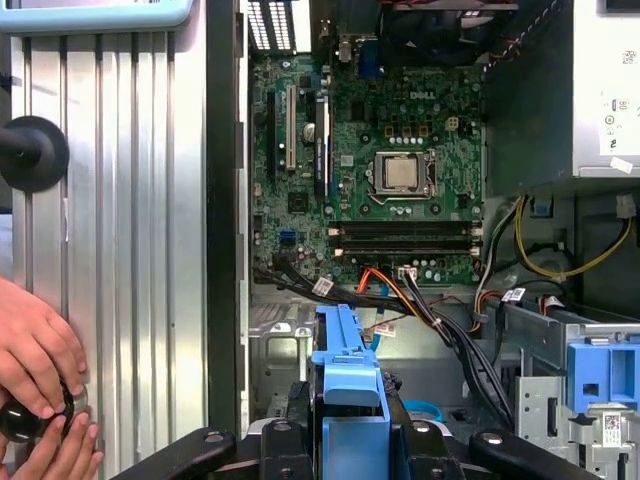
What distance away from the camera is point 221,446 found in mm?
100

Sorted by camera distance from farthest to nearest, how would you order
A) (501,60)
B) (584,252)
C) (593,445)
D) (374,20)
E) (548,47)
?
(584,252)
(501,60)
(374,20)
(548,47)
(593,445)

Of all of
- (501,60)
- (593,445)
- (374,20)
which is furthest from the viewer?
(501,60)

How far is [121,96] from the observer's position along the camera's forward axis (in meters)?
0.437

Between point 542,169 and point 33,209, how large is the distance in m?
0.517

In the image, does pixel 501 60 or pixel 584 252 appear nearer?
pixel 501 60

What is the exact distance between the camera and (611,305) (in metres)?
0.376

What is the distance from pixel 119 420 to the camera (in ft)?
1.469

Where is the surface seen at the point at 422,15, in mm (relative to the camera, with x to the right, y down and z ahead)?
(76, -169, 289)

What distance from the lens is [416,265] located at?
0.418m

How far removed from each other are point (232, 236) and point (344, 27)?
233 millimetres

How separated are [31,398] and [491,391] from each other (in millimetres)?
434

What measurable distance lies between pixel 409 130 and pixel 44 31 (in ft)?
1.308

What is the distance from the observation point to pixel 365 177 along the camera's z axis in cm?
42.0

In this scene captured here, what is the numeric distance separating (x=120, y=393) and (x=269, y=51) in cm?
41.0

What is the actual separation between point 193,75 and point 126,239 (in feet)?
0.646

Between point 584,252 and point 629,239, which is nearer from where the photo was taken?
point 629,239

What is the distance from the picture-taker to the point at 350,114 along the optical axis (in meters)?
0.420

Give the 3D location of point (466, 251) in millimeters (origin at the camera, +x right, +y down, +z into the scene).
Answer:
(153, 6, 411)

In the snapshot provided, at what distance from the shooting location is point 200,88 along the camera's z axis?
436 millimetres

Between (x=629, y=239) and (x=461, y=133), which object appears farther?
(x=461, y=133)

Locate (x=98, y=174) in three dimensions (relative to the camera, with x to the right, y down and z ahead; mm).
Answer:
(-246, -79, 440)

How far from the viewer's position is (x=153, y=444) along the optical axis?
1.448 feet
